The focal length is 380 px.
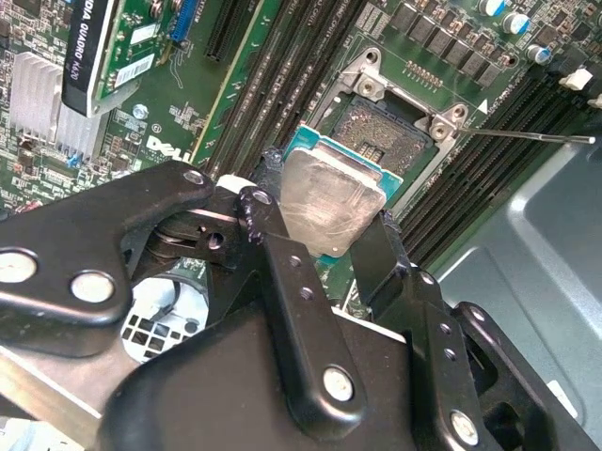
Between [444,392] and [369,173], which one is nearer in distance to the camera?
[444,392]

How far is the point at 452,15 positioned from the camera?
170 millimetres

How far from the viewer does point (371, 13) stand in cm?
17.1

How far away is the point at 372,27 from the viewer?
17.4cm

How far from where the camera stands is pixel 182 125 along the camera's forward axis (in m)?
0.204

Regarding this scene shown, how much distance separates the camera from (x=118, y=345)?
0.062 m

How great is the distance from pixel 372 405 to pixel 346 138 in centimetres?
15.6

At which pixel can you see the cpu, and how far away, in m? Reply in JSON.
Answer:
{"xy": [331, 199], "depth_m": 0.143}

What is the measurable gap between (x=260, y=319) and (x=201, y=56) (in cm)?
15.6

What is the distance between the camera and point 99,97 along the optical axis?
126 mm

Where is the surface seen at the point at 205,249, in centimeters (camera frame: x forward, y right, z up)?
(10.4, -2.6, -0.7)

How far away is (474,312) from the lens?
0.365 ft

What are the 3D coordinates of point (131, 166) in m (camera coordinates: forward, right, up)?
(0.219, -0.099, 0.034)

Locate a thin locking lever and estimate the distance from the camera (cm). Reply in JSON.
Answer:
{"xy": [557, 138], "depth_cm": 14.4}

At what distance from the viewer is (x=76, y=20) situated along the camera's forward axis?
0.375 ft

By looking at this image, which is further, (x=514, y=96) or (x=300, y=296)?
(x=514, y=96)

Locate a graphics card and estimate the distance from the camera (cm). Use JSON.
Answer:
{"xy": [95, 48], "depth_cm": 11.8}

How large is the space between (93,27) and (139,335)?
0.237 meters

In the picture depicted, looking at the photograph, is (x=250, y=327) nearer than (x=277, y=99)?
Yes
